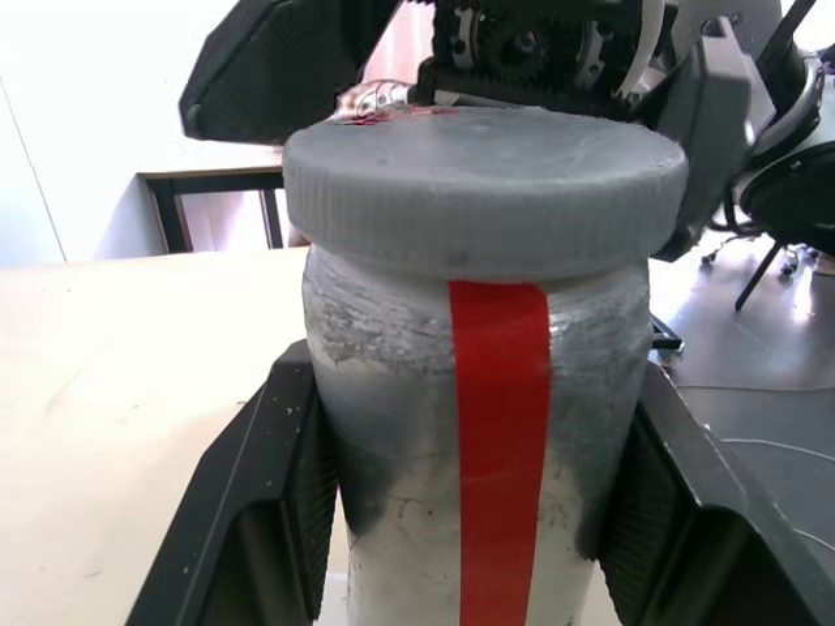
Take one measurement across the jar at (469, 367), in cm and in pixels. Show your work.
True size ≈ 4.1 cm
Edges: (315, 367), (643, 367)
Apparent size = 643 - 315 = 328 px
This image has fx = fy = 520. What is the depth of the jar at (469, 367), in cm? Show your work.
Distance from the camera = focal length × true size / apparent size = 520 × 4.1 / 328 = 6.5 cm
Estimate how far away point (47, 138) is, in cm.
85.6
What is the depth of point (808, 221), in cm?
27.8
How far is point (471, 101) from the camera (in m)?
0.13
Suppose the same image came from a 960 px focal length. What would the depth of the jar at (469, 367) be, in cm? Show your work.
Distance from the camera = focal length × true size / apparent size = 960 × 4.1 / 328 = 12.0 cm
